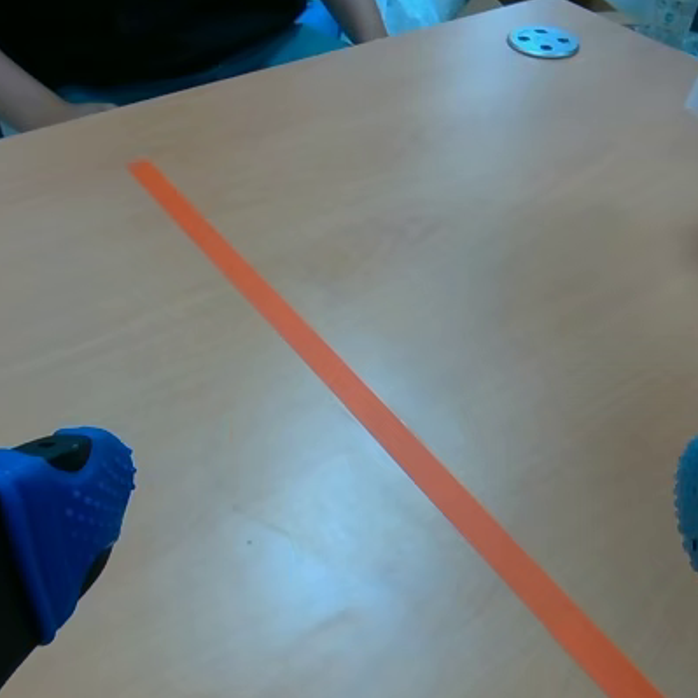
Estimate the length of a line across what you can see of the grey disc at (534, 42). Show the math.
Real size ~ 7.5 cm
Opposite edges: (509, 42), (578, 42)
Size in pixels = 578 - 509 = 69 px
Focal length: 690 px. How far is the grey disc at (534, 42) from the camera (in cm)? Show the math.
Depth = focal length * real size / size in pixels = 690 * 7.5 / 69 = 75.0 cm
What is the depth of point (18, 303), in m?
0.448
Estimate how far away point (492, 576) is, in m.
0.337
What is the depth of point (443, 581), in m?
0.335
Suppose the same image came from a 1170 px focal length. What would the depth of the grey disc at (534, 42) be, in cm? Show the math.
Depth = focal length * real size / size in pixels = 1170 * 7.5 / 69 = 127.2 cm
